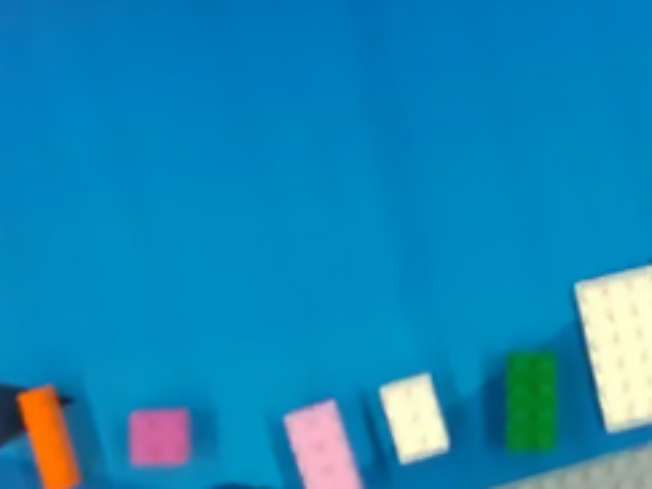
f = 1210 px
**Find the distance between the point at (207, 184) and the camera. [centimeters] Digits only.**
40.2

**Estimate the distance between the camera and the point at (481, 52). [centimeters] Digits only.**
39.3

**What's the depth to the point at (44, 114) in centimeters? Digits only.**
40.6

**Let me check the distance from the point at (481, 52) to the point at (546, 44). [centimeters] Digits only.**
2.1

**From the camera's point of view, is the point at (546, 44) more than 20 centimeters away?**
Yes.

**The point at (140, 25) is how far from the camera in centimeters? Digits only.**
40.3

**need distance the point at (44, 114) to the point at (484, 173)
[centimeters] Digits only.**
14.0

